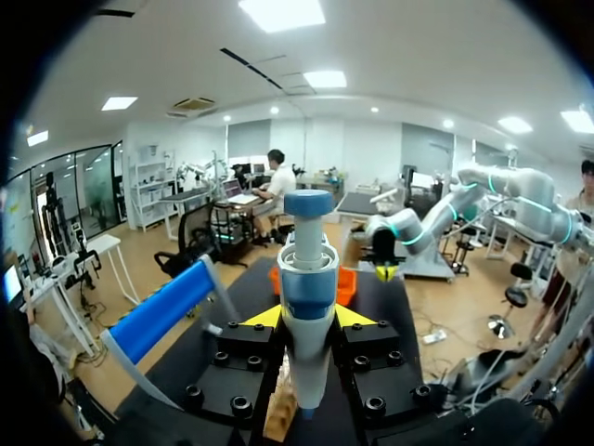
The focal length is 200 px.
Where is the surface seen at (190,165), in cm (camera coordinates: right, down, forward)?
(-167.2, -95.9, 237.3)

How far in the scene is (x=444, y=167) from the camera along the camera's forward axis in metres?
4.385

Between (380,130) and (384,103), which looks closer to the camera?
(384,103)

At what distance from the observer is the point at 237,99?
3.269 metres

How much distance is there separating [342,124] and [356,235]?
11.708 feet

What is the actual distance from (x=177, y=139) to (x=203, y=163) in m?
1.173

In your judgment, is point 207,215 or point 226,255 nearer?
point 207,215

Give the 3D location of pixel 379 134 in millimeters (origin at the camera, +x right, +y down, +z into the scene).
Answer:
(1909, -2591, 4507)

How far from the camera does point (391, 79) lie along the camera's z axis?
83.20 inches

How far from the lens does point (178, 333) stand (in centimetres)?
121.4

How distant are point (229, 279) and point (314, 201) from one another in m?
2.184

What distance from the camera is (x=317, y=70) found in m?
2.143

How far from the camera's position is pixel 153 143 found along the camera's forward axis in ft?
10.439

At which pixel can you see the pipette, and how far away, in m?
(306, 297), 0.083 m

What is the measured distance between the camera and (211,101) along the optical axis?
305.2cm

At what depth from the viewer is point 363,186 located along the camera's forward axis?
3747mm

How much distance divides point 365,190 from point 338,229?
0.891m

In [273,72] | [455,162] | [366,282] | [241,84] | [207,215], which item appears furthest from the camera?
[455,162]
